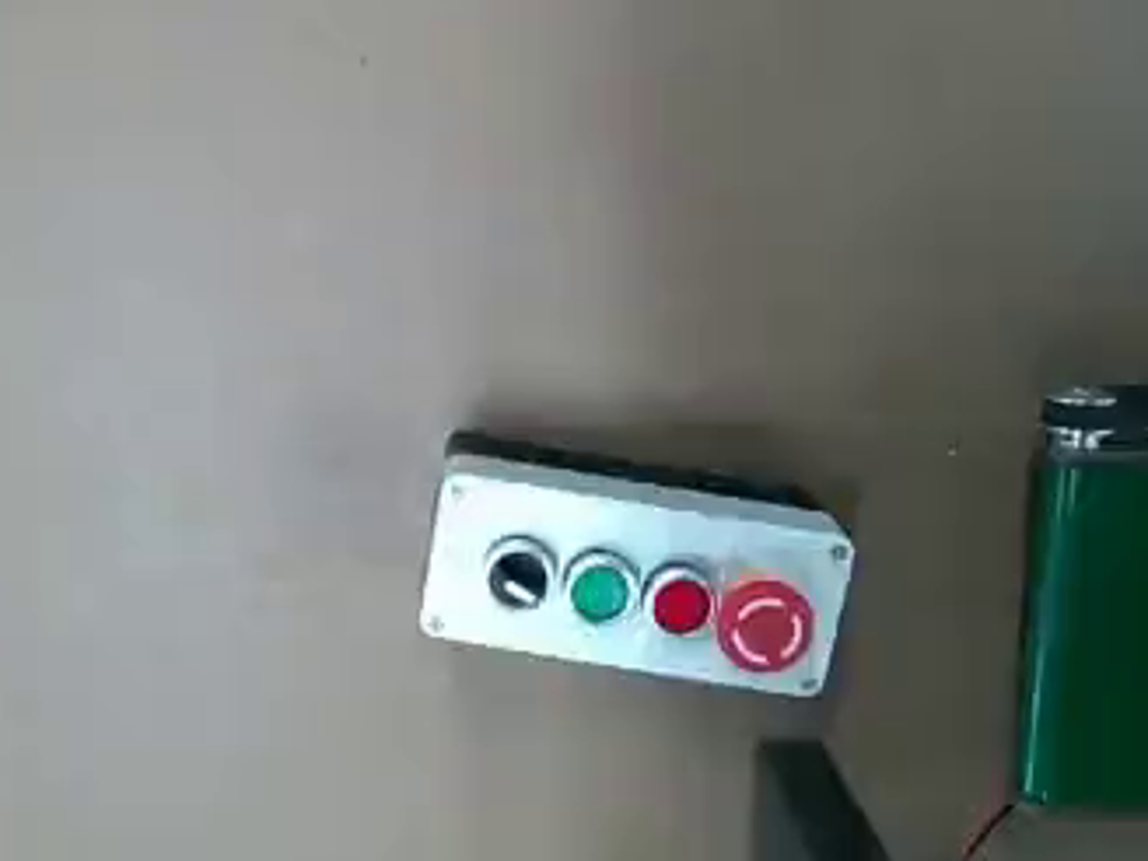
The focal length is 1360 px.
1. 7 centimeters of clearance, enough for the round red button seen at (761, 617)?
Yes.
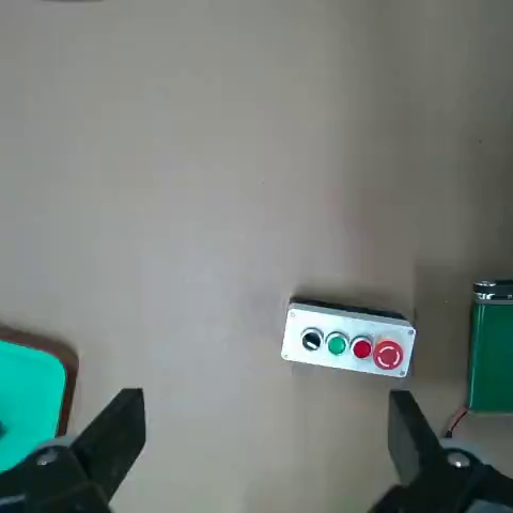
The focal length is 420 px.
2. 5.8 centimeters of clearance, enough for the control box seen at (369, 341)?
No.
